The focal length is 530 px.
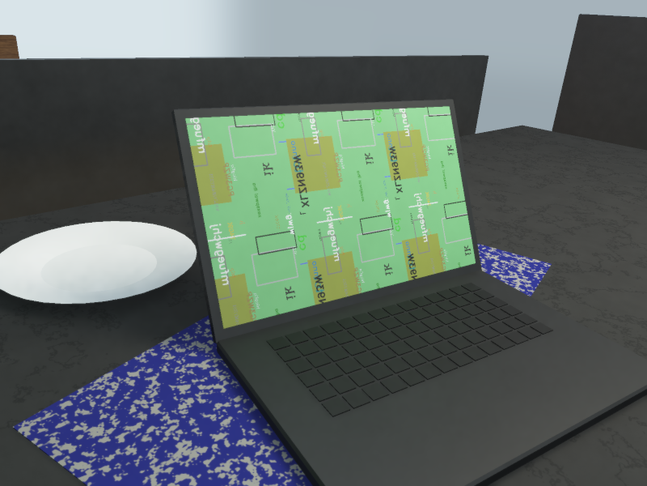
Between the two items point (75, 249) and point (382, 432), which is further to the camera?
point (75, 249)

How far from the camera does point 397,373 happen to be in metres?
0.453

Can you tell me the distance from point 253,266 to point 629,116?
7.502ft

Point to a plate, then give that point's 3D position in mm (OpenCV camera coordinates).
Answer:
(95, 262), at (-269, 22, 626)

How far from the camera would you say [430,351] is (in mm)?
485

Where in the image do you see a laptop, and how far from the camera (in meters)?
[379, 299], 0.569 meters

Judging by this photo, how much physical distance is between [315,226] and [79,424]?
27.1cm

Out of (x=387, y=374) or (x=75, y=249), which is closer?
(x=387, y=374)

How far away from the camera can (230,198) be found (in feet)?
1.623

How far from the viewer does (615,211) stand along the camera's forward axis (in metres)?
0.937

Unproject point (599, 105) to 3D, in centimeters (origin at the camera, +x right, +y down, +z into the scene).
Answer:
(120.7, -59.9, 232.9)

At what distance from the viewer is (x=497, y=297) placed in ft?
1.933

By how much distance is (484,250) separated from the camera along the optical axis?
2.422 feet

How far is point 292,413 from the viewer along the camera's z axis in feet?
1.313

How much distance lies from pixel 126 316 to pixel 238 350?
5.44 inches

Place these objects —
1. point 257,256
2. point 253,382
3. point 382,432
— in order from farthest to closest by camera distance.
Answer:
1. point 257,256
2. point 253,382
3. point 382,432

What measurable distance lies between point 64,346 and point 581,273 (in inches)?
24.02

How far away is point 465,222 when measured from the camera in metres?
0.644

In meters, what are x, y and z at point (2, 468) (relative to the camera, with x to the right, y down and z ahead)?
(-0.213, 0.149, 0.353)
